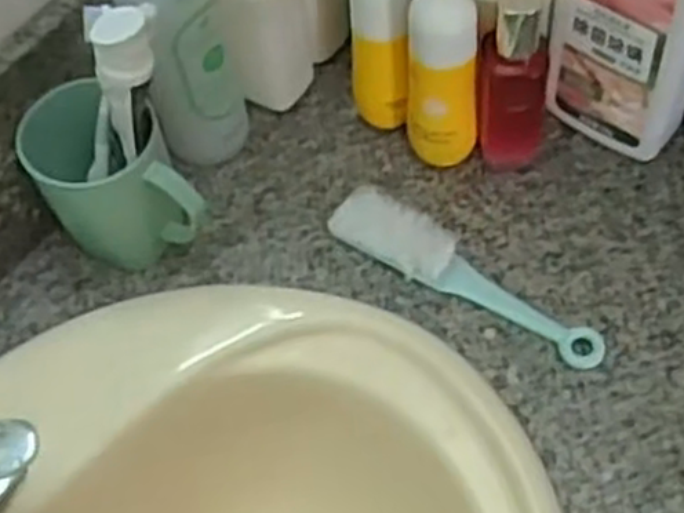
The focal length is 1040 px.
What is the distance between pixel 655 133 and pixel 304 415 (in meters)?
0.308

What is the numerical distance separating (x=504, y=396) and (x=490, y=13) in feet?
0.786

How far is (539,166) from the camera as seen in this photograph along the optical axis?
0.741m

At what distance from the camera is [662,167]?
0.731 meters

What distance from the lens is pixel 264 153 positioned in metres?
0.771

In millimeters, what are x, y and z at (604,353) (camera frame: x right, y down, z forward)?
(170, 63, 662)

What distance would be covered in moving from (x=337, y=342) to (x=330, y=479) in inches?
3.51

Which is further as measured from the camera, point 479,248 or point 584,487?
point 479,248

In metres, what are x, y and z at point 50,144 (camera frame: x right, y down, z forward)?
(-0.185, -0.071, 0.683)

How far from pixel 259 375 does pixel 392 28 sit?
0.777 feet

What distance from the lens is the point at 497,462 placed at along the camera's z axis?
61.6 centimetres

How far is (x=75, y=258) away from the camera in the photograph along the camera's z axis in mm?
742

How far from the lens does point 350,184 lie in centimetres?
74.7

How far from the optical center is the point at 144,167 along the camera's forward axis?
65.3 centimetres

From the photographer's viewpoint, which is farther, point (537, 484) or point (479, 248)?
point (479, 248)

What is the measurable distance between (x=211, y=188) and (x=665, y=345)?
0.335 metres

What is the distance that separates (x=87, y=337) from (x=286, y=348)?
0.441 ft

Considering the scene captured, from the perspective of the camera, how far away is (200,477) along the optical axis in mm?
685

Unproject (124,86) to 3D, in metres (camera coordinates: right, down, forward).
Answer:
(-0.121, -0.095, 0.599)

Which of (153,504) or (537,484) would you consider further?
(153,504)

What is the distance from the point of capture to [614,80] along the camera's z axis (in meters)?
0.687
